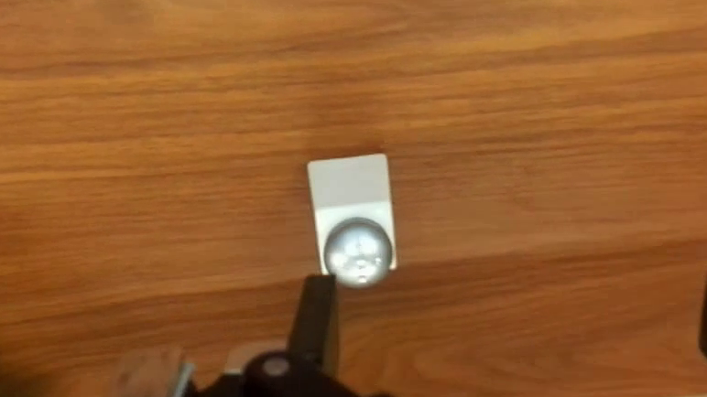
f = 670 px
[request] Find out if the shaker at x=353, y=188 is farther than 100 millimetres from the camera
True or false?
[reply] true
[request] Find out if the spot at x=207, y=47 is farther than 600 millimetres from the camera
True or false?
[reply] false
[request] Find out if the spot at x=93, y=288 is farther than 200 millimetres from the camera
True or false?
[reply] true
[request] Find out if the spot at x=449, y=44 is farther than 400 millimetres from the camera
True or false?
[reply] false
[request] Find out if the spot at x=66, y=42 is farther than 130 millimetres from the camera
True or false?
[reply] true
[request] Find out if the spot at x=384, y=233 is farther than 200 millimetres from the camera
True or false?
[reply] true
